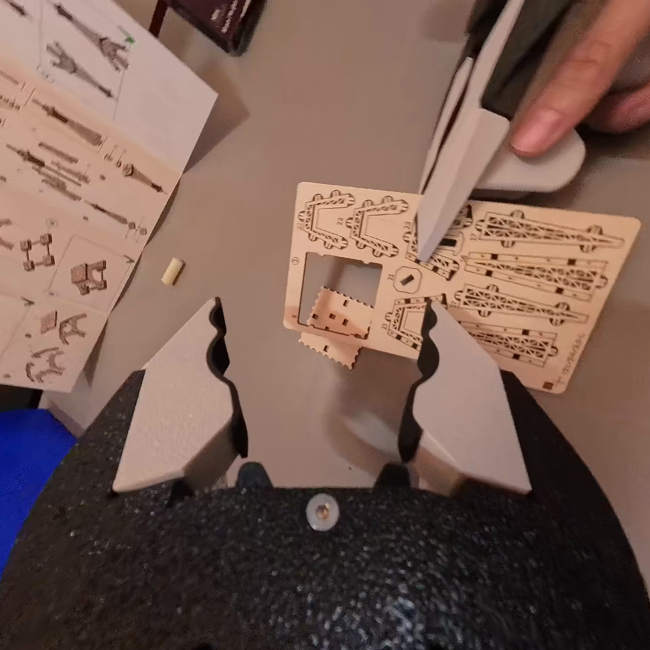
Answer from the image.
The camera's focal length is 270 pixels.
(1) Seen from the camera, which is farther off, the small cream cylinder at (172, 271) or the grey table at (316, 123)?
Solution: the small cream cylinder
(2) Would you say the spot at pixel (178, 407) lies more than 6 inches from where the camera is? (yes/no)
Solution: no
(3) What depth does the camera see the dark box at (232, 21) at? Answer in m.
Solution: 0.233 meters
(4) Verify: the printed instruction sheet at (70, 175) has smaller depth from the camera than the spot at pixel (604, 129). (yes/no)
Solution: no
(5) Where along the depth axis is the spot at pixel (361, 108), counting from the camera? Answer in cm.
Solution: 20.3 centimeters
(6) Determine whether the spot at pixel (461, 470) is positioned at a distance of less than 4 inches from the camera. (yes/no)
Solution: yes
